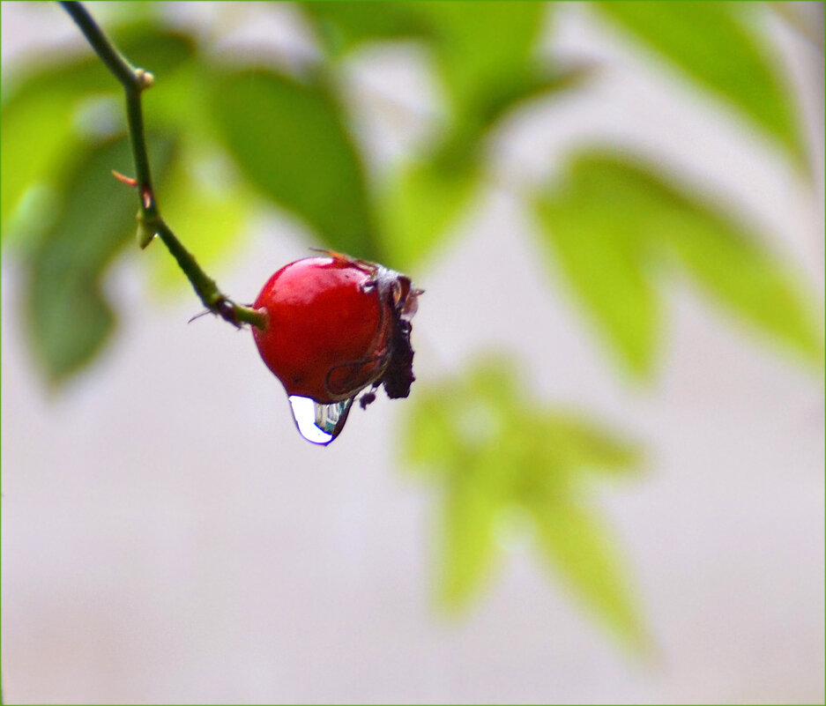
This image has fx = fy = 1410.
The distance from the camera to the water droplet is 119 mm.
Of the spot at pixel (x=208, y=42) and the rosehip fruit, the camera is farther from the spot at pixel (x=208, y=42).
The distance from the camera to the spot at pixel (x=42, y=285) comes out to 176 mm.
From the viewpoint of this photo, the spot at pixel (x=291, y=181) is 163 mm away.
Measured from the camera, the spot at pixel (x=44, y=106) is 176 mm away.
